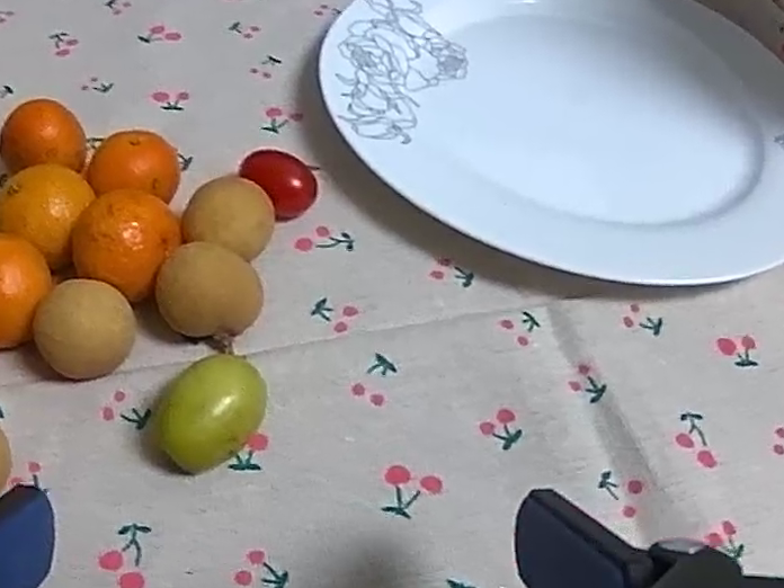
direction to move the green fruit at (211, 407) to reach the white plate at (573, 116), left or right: right
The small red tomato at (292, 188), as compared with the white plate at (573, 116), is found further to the left in the image.
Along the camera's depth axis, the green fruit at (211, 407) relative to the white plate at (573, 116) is closer.
